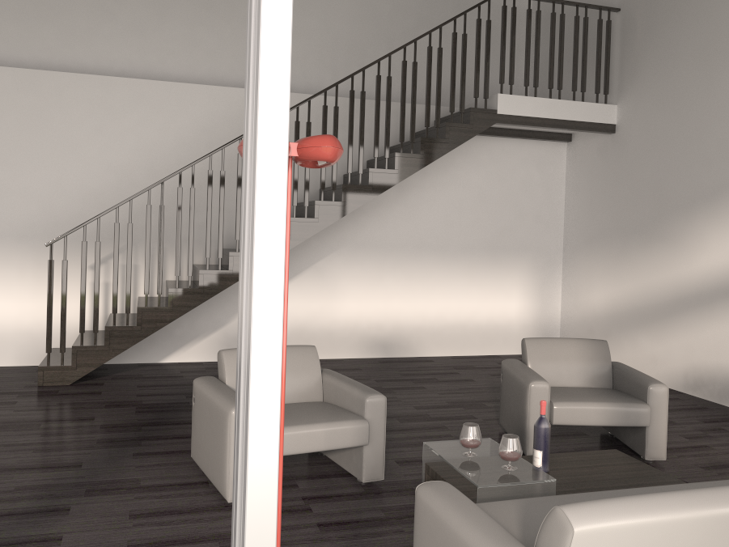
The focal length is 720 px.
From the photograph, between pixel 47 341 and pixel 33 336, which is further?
pixel 33 336

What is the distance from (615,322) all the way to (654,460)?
3.40 m

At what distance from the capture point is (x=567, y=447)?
511cm

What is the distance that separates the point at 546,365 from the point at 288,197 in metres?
3.43

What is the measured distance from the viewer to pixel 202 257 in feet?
25.6

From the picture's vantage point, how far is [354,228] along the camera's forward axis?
27.1 feet

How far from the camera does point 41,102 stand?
284 inches

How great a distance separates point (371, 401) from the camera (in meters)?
4.16

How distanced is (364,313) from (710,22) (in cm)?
467

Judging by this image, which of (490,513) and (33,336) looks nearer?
(490,513)

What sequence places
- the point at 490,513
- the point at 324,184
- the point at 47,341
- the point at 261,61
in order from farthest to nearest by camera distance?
the point at 324,184
the point at 47,341
the point at 490,513
the point at 261,61

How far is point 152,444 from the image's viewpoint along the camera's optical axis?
488 cm

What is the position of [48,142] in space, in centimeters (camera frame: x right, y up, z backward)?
(-321, 134, -728)

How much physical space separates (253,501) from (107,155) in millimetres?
6870

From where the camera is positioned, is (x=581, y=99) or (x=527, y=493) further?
(x=581, y=99)

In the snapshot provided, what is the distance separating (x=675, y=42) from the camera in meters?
7.13

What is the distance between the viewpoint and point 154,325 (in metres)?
6.74

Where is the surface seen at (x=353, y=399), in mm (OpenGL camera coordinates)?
(-61, -742, -4276)

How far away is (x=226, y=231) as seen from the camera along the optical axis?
7.85 m

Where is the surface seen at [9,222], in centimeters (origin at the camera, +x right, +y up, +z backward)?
(-356, 51, -722)

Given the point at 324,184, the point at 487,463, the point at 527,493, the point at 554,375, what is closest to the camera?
the point at 527,493

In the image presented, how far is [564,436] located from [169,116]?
16.7 ft

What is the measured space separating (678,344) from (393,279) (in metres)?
3.14
